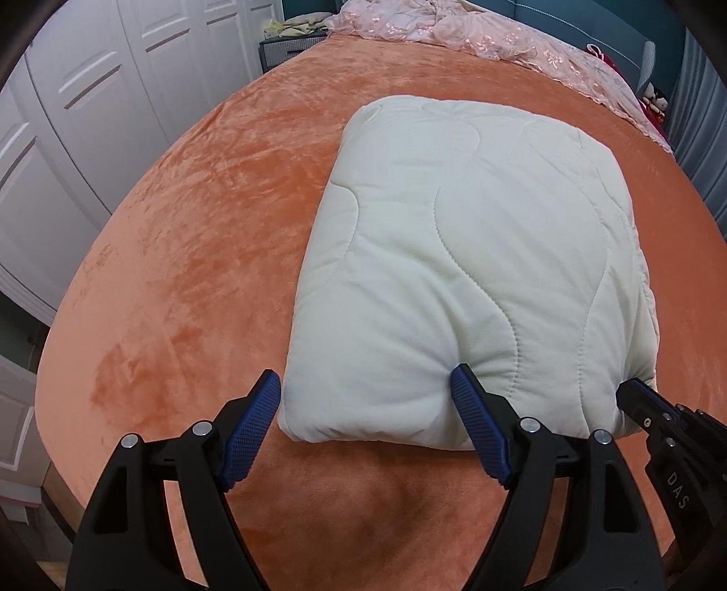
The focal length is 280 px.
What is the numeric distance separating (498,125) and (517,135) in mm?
18

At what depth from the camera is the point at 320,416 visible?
0.371 ft

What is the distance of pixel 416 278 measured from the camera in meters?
0.127

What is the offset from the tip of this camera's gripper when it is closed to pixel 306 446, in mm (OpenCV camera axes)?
(-38, 67, 36)

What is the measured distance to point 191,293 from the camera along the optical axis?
222 millimetres

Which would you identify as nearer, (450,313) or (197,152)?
(450,313)

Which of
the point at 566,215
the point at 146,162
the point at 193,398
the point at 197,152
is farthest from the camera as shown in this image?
the point at 146,162

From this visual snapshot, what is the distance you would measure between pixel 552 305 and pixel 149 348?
0.974 feet

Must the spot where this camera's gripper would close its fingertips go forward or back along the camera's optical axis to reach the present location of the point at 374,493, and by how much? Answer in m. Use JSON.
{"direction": "forward", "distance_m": 0.021}

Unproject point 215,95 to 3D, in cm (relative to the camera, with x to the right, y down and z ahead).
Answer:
(-73.3, -99.1, 98.0)

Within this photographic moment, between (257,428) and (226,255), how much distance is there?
0.200 m

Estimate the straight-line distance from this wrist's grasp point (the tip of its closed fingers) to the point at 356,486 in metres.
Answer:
0.093

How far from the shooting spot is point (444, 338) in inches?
4.69

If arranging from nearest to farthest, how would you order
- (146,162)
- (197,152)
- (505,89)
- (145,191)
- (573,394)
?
(573,394), (145,191), (197,152), (505,89), (146,162)

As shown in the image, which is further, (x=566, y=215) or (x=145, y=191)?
(x=145, y=191)

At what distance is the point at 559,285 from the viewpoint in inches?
4.65

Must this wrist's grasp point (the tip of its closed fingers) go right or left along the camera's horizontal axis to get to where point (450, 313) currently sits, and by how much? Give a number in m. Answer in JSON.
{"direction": "right", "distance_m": 0.040}

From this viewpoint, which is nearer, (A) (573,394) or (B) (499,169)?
(A) (573,394)

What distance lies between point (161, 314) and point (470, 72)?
0.871m

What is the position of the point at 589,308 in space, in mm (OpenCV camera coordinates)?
(120, 7, 113)

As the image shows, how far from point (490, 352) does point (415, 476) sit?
0.104 meters

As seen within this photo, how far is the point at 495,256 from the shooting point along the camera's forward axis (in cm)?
12.6

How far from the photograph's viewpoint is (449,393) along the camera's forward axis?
11.6 centimetres

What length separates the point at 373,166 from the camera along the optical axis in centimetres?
16.4

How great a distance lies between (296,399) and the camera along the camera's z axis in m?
0.120

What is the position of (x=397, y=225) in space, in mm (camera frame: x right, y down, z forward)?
(17, -35, 138)
